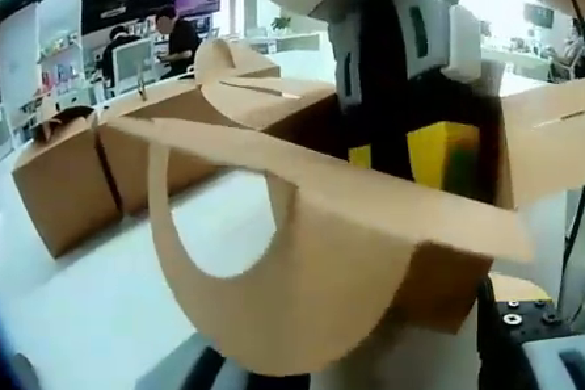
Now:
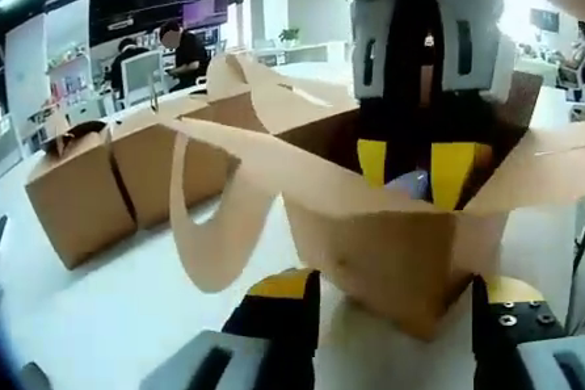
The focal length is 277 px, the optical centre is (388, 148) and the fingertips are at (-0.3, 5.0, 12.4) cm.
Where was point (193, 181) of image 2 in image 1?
[179, 166]
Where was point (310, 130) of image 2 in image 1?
[287, 122]
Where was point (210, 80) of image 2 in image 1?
[197, 66]
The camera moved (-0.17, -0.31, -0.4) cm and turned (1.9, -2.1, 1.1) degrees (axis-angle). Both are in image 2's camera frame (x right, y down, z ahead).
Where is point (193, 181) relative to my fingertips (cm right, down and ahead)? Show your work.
Same point in image 1: (179, 166)
Lens distortion: too large to triangulate
Depth by eye: about 19.7 cm
Right of the camera: about -17.0 cm
Down from the camera: about 2.9 cm
Offset = (right, down, depth) - fingertips = (-17.0, 2.9, 19.7) - (-0.3, 5.0, 12.4) = (-16.7, -2.1, 7.3) cm
Between the fingers? no
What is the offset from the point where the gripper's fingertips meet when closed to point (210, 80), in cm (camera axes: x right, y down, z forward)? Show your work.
Same point in image 1: (197, 66)
Lens distortion: too large to triangulate
Depth by eye: about 22.6 cm
Right of the camera: about -17.5 cm
Down from the camera: about -6.7 cm
Offset = (right, down, depth) - fingertips = (-17.5, -6.7, 22.6) - (-0.3, 5.0, 12.4) = (-17.2, -11.7, 10.2) cm
Between the fingers? no
